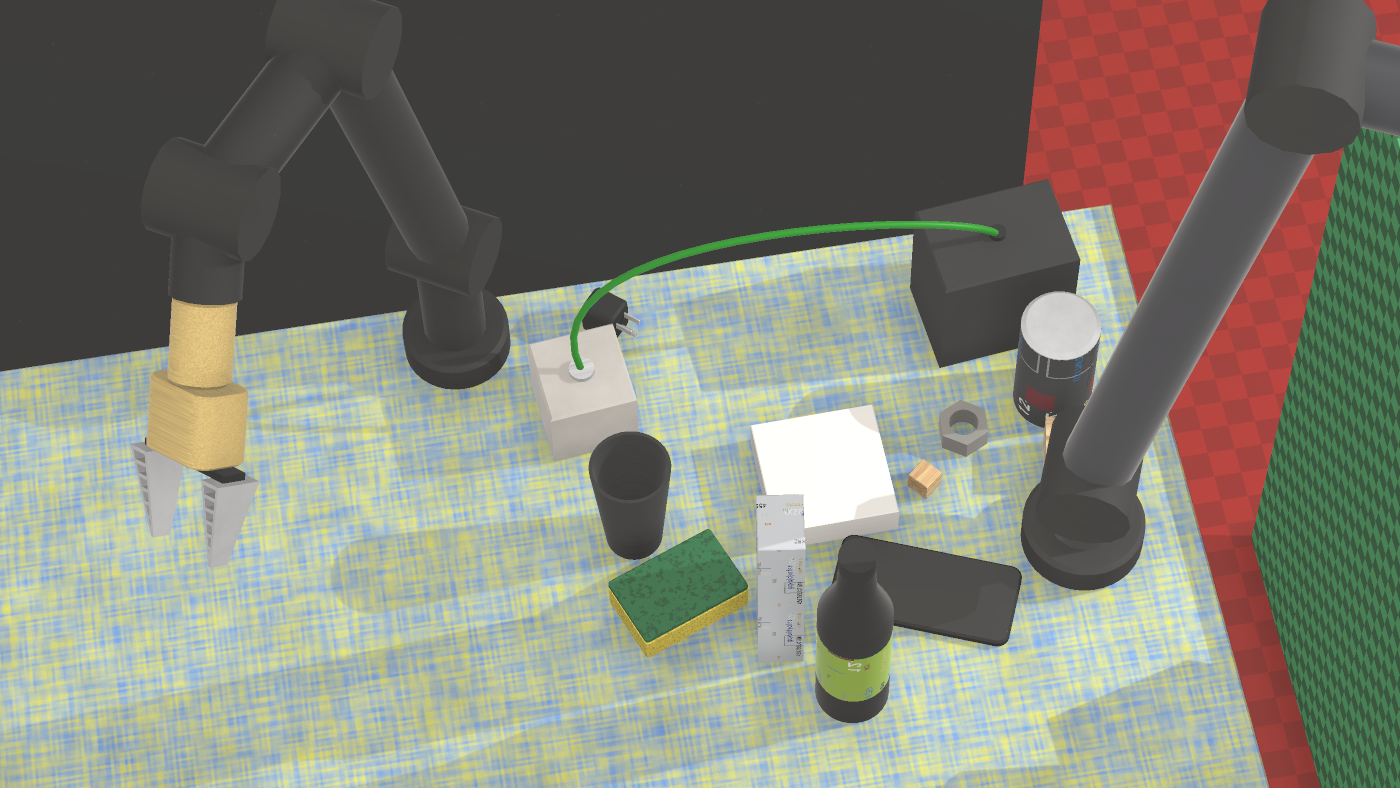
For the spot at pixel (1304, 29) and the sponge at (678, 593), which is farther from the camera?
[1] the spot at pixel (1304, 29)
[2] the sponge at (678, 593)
2
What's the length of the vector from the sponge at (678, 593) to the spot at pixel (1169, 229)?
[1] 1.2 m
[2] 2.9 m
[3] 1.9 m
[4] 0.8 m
1
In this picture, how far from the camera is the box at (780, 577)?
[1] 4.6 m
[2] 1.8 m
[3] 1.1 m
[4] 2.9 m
4
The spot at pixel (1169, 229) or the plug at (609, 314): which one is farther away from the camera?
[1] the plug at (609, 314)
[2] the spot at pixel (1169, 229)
2
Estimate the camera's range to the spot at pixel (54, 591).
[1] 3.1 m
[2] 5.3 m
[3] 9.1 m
1
